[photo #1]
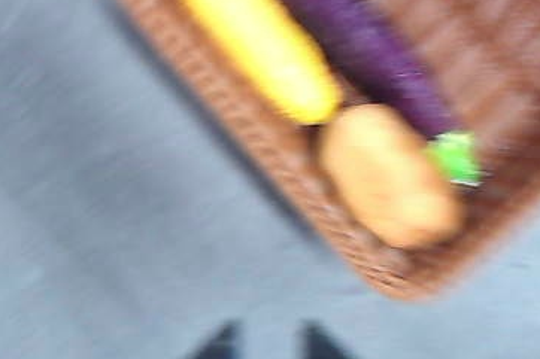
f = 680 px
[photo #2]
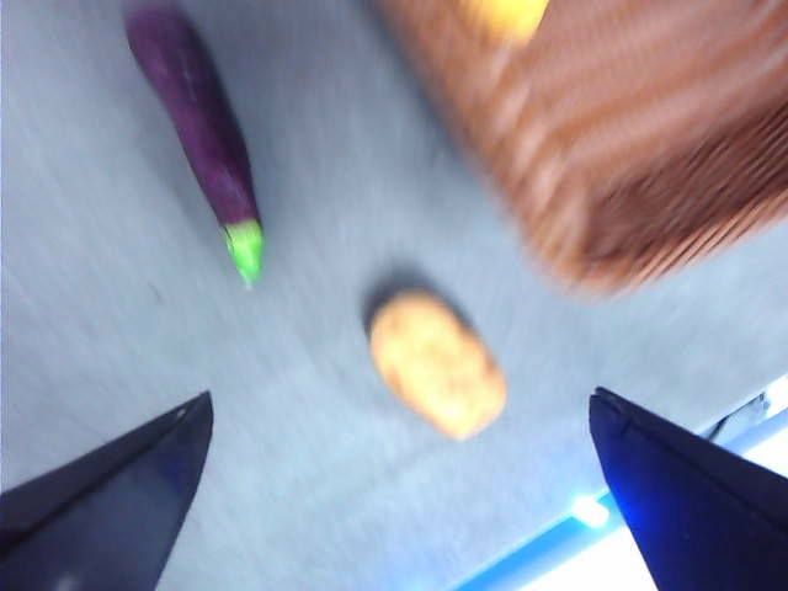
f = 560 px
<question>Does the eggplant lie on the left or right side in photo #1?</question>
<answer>right</answer>
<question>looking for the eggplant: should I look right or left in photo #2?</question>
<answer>left</answer>
